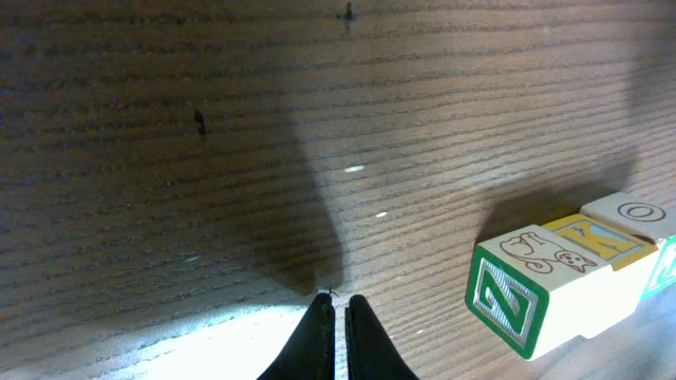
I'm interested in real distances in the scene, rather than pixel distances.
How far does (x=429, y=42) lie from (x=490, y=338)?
0.135m

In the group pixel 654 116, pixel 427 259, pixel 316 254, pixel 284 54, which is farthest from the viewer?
pixel 654 116

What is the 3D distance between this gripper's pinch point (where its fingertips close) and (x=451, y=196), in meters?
0.050

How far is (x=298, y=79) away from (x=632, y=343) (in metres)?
0.323

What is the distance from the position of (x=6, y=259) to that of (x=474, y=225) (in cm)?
12.3

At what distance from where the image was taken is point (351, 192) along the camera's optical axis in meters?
0.091

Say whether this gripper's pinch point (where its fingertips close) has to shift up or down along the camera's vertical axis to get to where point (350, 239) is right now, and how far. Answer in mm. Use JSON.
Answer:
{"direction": "up", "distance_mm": 20}

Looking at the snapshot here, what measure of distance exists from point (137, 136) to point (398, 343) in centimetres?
10.9

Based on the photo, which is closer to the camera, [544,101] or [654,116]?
[544,101]

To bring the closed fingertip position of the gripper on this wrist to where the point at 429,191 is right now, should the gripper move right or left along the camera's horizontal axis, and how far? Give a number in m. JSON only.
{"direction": "right", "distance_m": 0.028}

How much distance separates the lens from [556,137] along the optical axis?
12.2cm

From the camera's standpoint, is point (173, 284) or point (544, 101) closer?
point (173, 284)

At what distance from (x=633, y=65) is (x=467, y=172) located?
81mm

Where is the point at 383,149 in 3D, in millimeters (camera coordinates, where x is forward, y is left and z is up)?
(91, -11, 11)

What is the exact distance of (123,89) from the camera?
6.1cm

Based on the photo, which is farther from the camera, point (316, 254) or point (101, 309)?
point (316, 254)

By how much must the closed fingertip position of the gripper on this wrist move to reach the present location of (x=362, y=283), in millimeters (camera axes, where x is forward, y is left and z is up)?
(11, -8, 5)

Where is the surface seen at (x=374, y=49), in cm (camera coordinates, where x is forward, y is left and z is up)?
(7.9, -0.8, 3.3)

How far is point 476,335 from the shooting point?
0.149m

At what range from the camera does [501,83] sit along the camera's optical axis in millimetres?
101

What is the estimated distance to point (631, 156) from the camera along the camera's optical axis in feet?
0.492

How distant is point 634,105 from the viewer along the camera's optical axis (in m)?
0.136

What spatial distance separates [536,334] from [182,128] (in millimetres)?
113

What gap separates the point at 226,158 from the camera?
0.074 m

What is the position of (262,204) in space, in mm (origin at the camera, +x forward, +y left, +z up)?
(82, 19, -3)

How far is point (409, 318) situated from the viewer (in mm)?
123

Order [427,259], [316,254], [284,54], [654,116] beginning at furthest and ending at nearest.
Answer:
[654,116]
[427,259]
[316,254]
[284,54]
